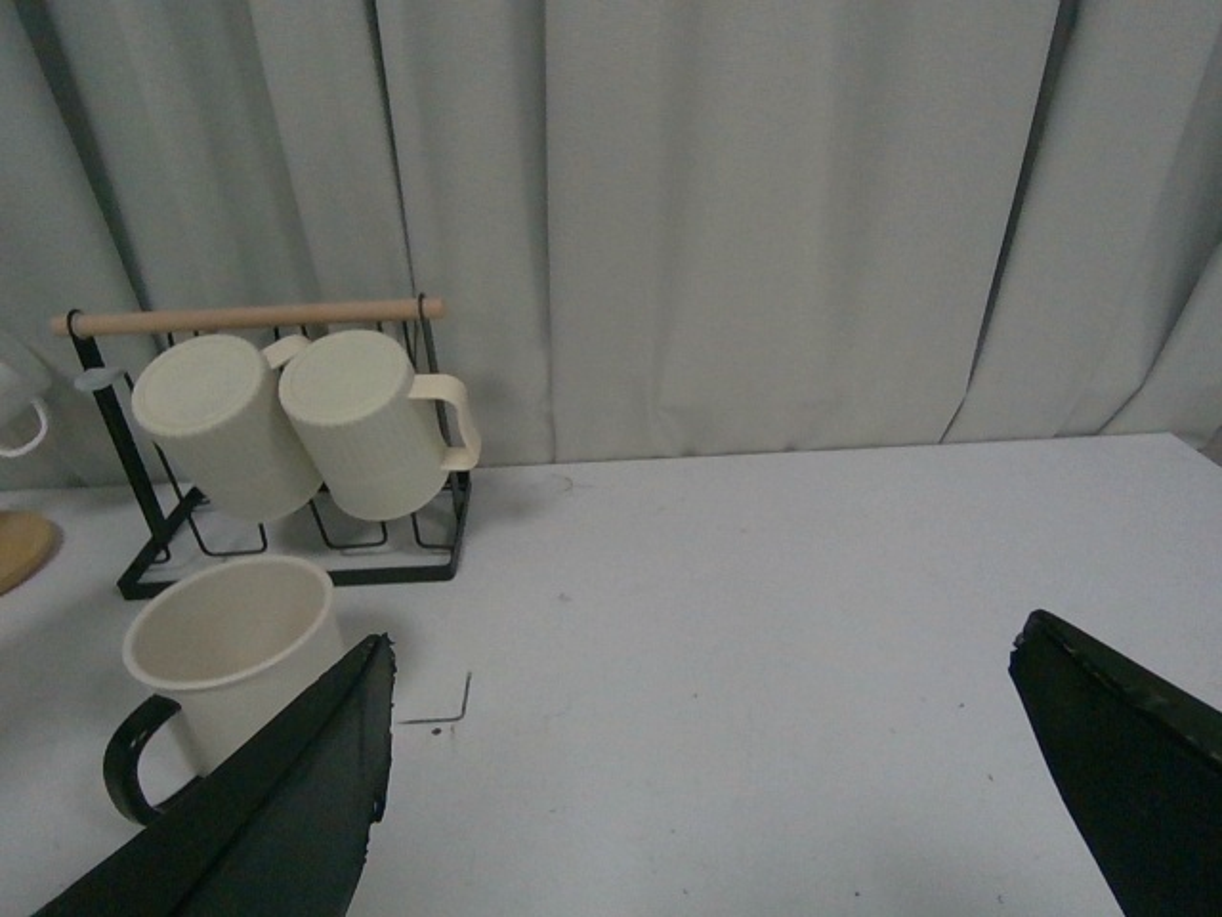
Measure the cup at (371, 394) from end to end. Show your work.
Actual size: about 11.6 cm
Edges: (337, 333), (431, 499)
Size in the image = sqrt((431 - 337)^2 + (499 - 333)^2) = 191 px
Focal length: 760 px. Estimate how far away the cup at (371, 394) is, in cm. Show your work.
Distance from the camera = focal length * actual size / size in the image = 760 * 11.6 / 191 = 46.2 cm
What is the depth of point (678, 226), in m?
0.517
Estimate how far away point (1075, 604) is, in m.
0.483
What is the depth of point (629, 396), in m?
0.599
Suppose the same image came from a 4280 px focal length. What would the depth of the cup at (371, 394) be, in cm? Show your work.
Distance from the camera = focal length * actual size / size in the image = 4280 * 11.6 / 191 = 259.9 cm
